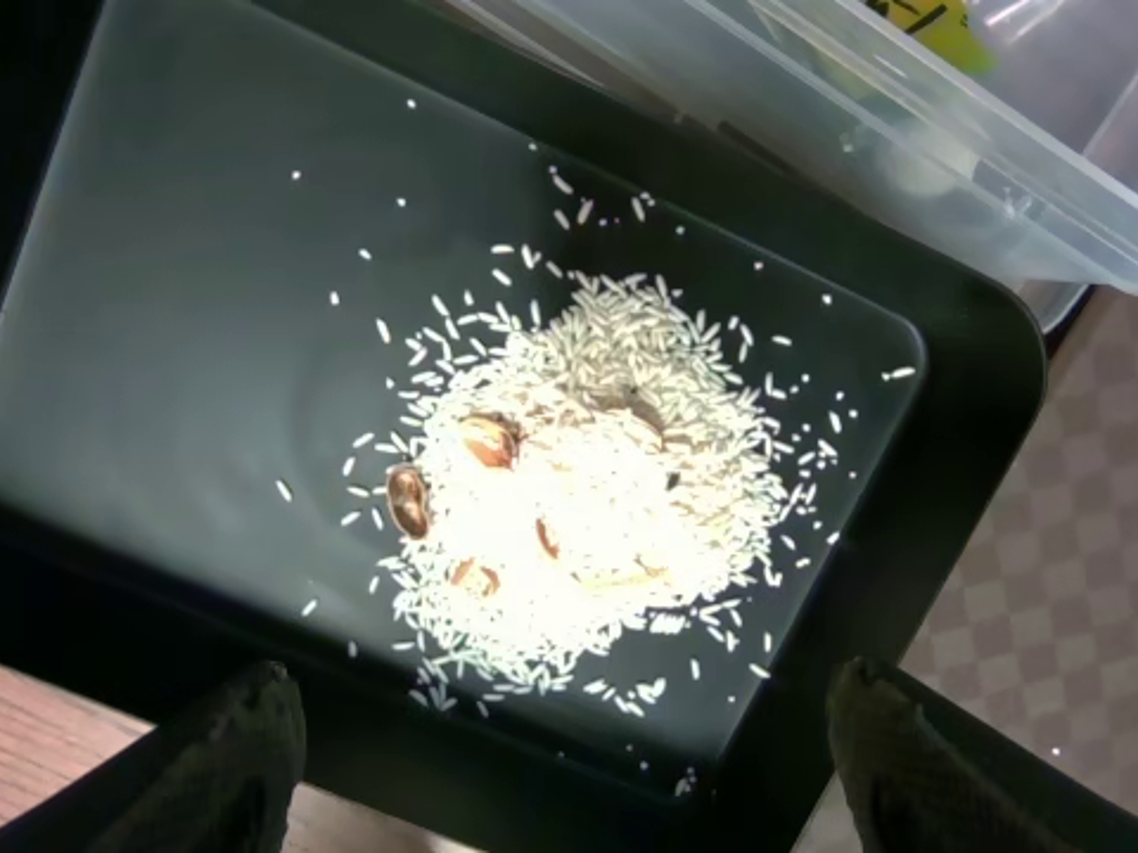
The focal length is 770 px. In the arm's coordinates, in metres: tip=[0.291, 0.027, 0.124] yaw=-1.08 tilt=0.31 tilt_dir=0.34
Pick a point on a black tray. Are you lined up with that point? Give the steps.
Black tray: at (152, 283)
Going straight down, the gripper lands at: (535, 483)
Offset right in the picture ≈ -0.107 m
Offset up in the picture ≈ 0.055 m
Picture right, in the arm's axes = (cos(yaw), sin(yaw)) = (cos(-1.08), sin(-1.08)) = (0.471, -0.882)
Picture up, in the arm's axes = (-sin(yaw), cos(yaw)) = (0.882, 0.471)
Move = offset right × picture right + offset up × picture up = -0.107 × (0.471, -0.882) + 0.055 × (0.882, 0.471) = (-0.002, 0.120) m
New position = tip + move = (0.291, 0.027) + (-0.002, 0.120) = (0.289, 0.147) m
Length of the move = √((-0.002)² + 0.120²) = 0.120 m
Lined up (within 0.02 m)? 0.120 ≥ 0.02, so no
